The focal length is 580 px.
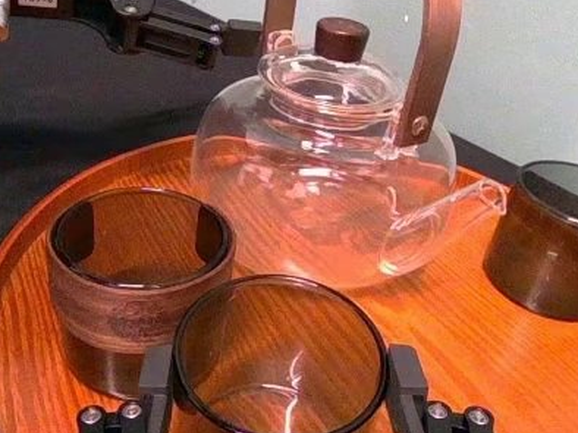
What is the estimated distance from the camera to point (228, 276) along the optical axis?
0.214 m

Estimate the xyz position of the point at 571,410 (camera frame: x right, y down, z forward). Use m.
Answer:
(0.123, 0.084, 0.260)

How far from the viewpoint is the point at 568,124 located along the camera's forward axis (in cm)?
45.0

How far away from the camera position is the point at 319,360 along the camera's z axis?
0.202 m

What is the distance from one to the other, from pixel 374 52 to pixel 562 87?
19.0 centimetres

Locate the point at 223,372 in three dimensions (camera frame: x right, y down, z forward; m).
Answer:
(-0.023, 0.054, 0.204)

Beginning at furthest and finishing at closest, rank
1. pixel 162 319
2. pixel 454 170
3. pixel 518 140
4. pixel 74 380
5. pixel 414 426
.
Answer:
pixel 518 140 > pixel 454 170 > pixel 74 380 > pixel 162 319 > pixel 414 426

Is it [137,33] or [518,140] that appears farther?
[518,140]

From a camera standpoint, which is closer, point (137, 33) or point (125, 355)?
point (125, 355)

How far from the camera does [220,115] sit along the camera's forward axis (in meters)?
0.302

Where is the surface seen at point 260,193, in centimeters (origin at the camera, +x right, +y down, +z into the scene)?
(-1.4, -1.1, 27.8)

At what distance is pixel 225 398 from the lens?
206 mm

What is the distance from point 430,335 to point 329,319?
11.1cm

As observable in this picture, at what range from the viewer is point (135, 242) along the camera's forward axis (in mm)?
265

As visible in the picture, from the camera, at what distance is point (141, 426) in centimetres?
15.1

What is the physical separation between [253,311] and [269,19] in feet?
0.646

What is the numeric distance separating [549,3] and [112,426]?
0.431 m

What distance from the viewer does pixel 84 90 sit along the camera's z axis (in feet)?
1.634

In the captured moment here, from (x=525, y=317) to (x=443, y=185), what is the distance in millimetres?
85

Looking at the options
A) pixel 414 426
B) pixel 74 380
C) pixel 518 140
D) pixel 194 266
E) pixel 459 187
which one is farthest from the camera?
pixel 518 140

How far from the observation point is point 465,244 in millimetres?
359

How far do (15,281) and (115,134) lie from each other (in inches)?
7.24

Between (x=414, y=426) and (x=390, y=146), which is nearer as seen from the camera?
(x=414, y=426)
